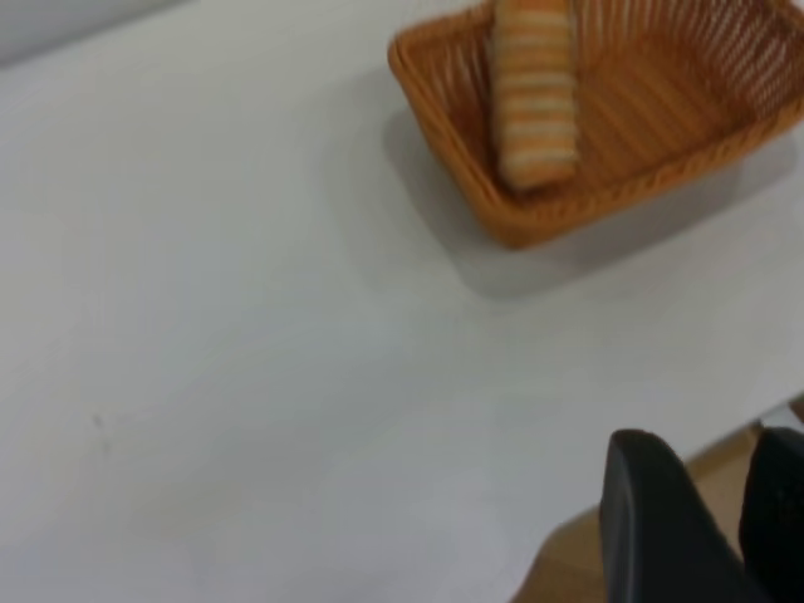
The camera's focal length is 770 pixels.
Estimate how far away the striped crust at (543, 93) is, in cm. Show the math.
Real size ≈ 5.6 cm
Edge pixels: (494, 95), (573, 93)
Size in pixels = √((573 − 494)² + (95 − 93)²) = 79 px
Depth = focal length × real size / size in pixels = 770 × 5.6 / 79 = 54.6 cm
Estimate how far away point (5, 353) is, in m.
0.534
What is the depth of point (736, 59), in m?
0.599
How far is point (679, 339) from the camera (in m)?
0.534
